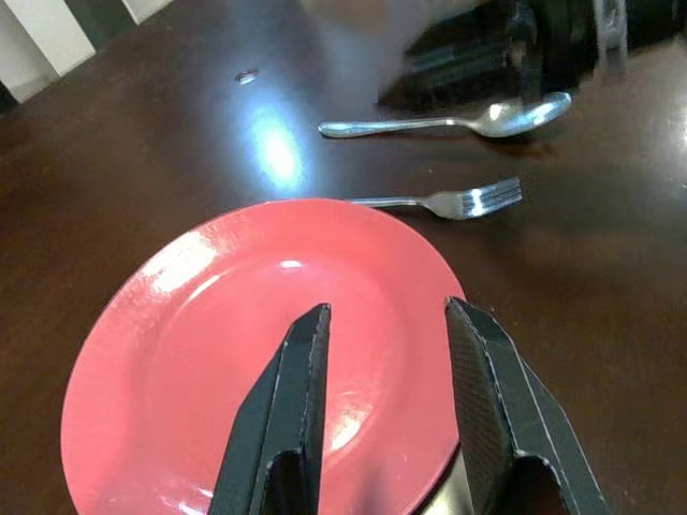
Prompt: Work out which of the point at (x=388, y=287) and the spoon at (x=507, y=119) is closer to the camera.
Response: the point at (x=388, y=287)

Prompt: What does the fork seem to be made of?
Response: The fork seems to be made of shiny metal.

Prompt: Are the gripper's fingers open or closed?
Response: Open, with a gap between

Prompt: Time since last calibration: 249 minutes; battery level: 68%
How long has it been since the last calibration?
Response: It has been 249 minutes since the last calibration.

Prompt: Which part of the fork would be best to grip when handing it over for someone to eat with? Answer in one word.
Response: Handle

